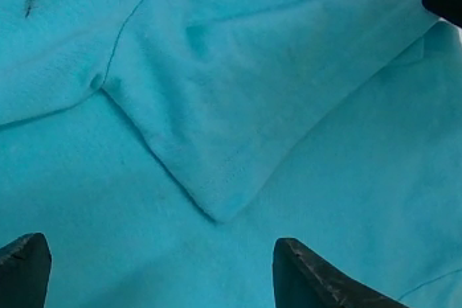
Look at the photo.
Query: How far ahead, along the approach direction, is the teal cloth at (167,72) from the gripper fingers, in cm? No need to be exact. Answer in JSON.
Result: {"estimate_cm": 8}
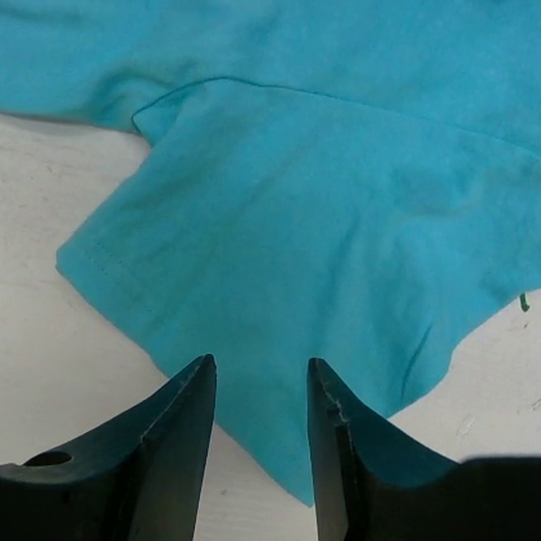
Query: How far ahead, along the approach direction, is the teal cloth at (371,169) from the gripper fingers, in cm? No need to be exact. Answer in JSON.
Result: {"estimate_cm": 8}
